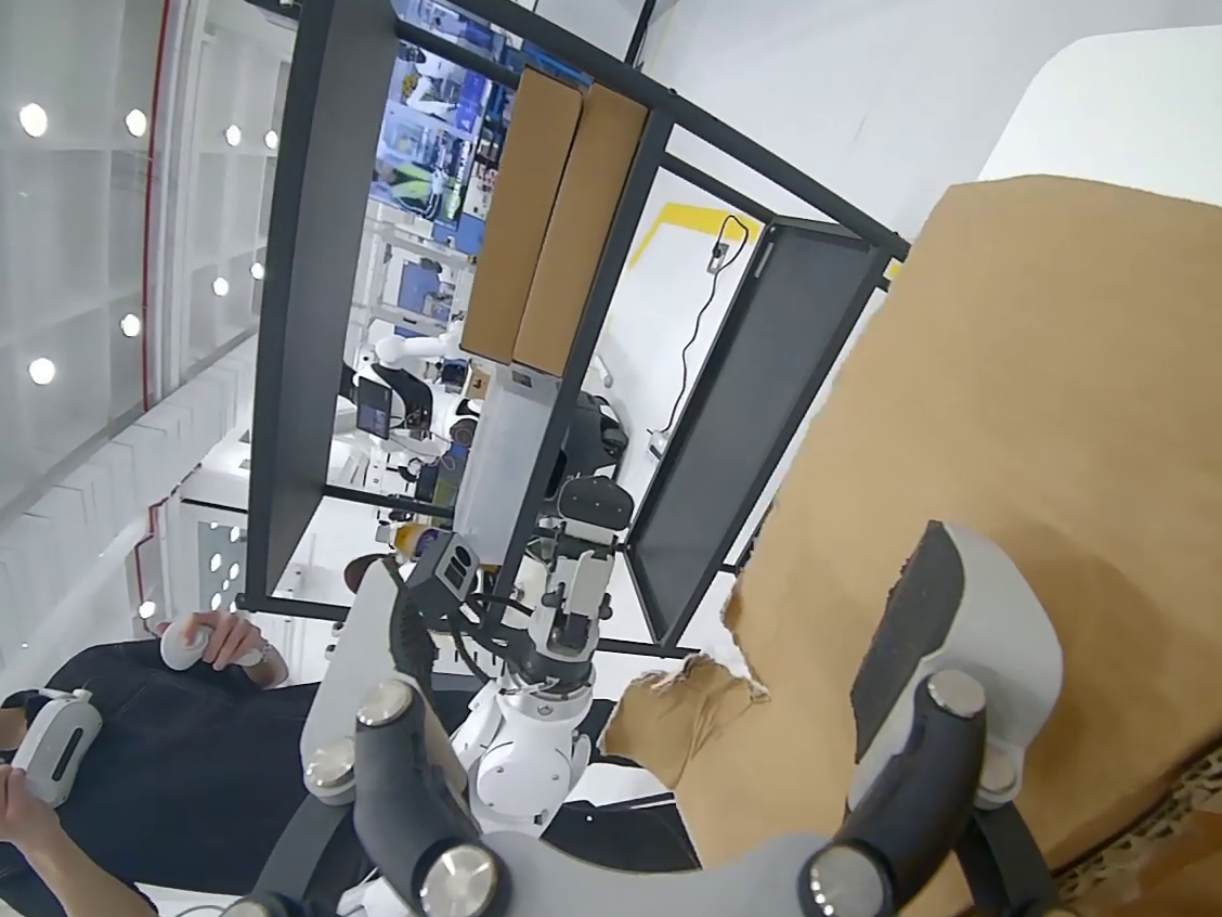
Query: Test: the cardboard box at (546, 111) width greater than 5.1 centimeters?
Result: Yep
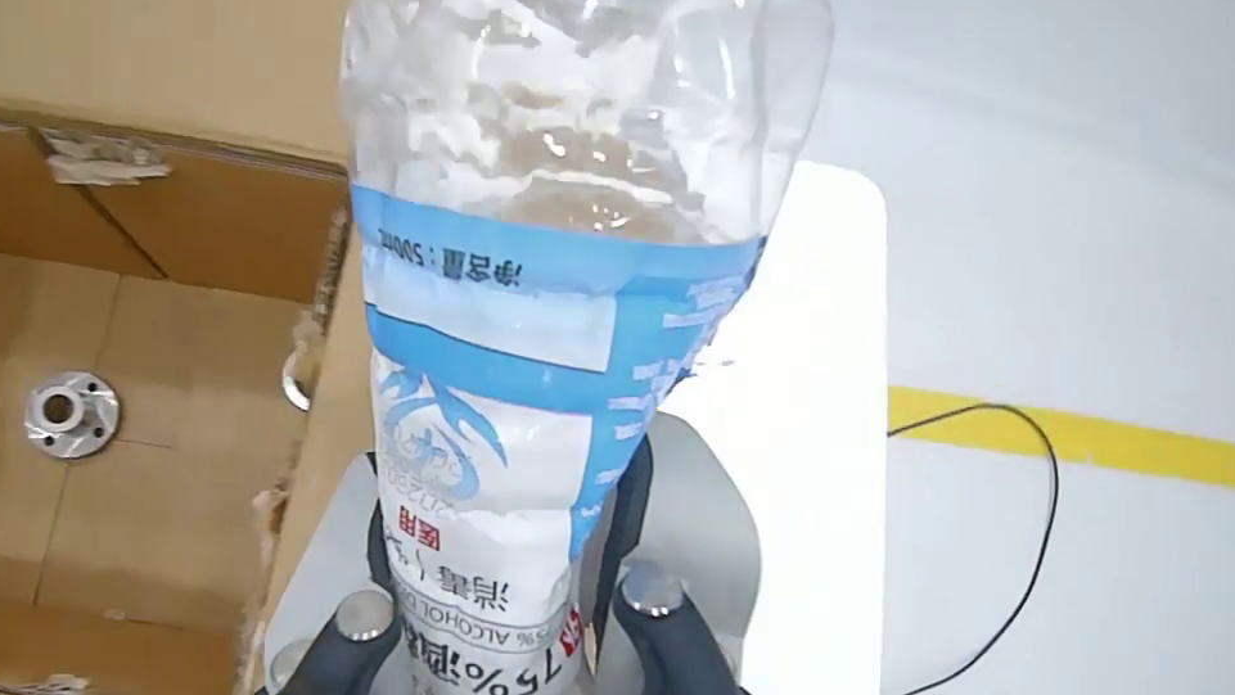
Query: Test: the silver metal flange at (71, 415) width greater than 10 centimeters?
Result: Nope
